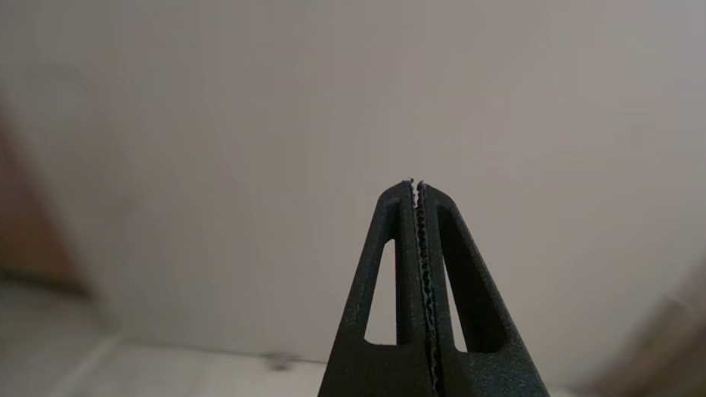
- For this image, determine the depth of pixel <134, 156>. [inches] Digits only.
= 24.6
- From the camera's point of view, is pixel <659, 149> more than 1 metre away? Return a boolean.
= False
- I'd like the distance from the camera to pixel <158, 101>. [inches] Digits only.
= 22.2
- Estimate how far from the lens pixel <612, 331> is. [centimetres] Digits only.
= 76.8
